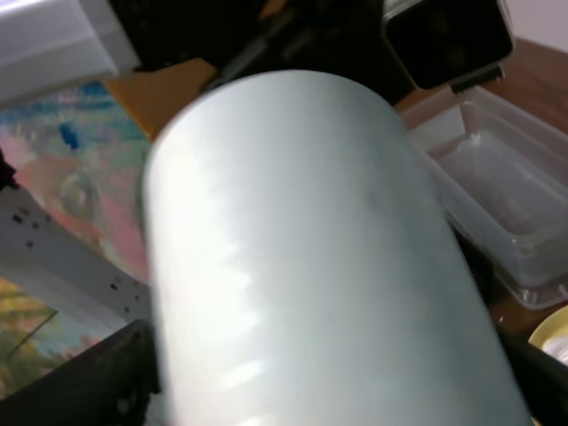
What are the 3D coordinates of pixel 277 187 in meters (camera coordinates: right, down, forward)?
(-0.001, -0.005, 0.074)

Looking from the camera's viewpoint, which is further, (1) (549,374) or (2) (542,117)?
(2) (542,117)

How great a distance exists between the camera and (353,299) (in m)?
0.062

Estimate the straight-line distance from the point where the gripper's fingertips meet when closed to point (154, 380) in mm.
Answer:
37

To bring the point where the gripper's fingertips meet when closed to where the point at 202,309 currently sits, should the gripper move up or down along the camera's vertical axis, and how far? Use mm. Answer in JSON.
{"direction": "up", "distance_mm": 17}

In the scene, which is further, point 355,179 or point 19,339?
point 19,339

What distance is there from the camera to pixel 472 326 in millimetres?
69

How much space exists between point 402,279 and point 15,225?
0.365 metres

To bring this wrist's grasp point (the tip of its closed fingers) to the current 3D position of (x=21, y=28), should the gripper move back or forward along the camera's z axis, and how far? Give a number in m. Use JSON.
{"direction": "forward", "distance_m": 0.128}

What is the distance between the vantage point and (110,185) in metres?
0.999

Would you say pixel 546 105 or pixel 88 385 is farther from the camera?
pixel 546 105

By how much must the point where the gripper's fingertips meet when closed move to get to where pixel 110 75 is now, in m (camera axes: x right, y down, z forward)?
(-0.109, -0.117, 0.140)

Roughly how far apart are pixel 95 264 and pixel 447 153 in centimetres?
53.9

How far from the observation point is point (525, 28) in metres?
0.734

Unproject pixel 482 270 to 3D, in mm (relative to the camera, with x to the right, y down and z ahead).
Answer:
(225, 65, 423)

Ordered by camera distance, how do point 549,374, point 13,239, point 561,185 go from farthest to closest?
point 561,185, point 13,239, point 549,374

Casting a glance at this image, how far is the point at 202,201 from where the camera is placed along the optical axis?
0.258 ft

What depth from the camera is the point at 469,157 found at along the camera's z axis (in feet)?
1.944

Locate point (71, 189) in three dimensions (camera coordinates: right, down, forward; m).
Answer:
(-0.536, -0.059, 0.993)

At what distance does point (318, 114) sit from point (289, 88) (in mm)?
10

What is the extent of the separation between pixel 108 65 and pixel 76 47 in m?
0.019

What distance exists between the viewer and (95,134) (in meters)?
0.932

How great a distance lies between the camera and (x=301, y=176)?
74mm

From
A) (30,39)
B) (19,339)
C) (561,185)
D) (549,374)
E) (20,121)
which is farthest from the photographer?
(19,339)

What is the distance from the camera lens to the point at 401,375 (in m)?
0.057

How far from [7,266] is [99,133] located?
676 mm

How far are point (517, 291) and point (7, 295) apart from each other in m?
1.245
